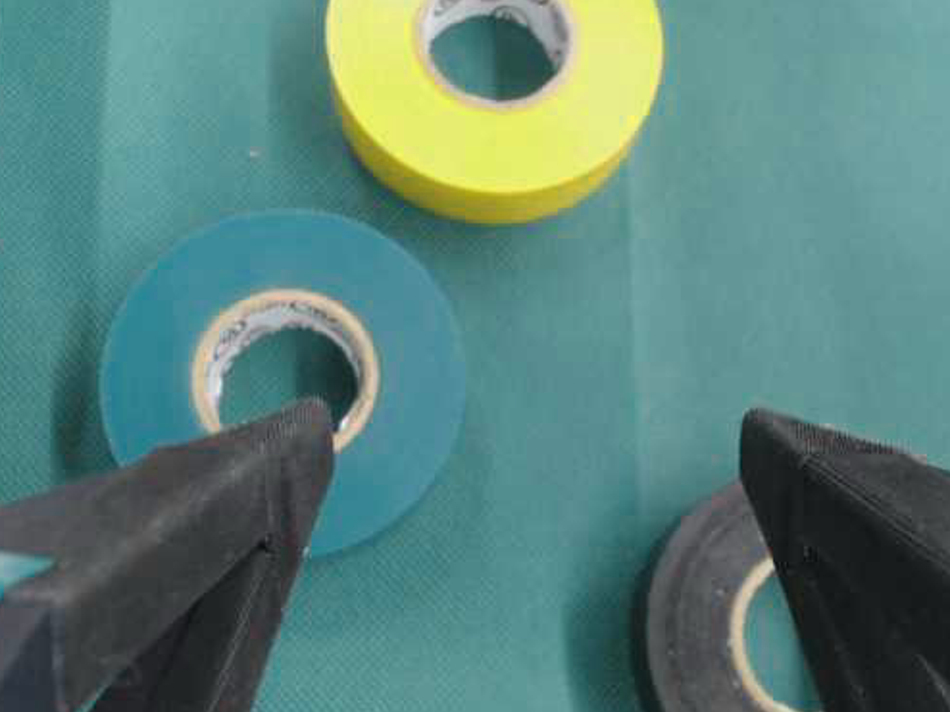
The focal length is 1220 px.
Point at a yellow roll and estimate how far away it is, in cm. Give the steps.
Pixel: (477, 160)
Edges: (331, 76), (658, 76)
Size in the image = 658 - 331 = 327 px
Actual size: about 7.2 cm
Distance from the camera = focal length * actual size / size in the image = 1220 * 7.2 / 327 = 26.9 cm
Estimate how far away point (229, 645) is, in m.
0.14
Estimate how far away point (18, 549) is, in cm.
10.5
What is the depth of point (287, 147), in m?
0.28
